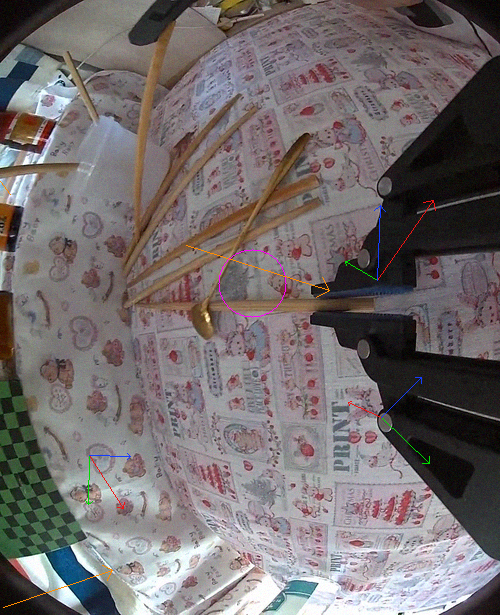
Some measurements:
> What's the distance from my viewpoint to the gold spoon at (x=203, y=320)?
176mm
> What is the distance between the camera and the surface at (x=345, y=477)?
122mm
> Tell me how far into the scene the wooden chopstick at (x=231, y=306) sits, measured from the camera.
168mm
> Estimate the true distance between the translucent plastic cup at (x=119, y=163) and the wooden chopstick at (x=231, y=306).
185mm
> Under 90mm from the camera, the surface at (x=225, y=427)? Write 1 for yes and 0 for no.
0
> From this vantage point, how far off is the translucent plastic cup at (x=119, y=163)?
172mm
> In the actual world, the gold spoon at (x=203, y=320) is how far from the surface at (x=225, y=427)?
90mm
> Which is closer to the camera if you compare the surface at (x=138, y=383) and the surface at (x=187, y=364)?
the surface at (x=187, y=364)
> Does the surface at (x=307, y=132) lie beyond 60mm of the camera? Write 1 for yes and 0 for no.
1
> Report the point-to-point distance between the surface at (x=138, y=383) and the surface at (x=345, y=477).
234mm
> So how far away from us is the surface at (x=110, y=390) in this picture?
205mm
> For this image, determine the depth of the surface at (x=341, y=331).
95mm
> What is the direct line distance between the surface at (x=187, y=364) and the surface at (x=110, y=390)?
102mm
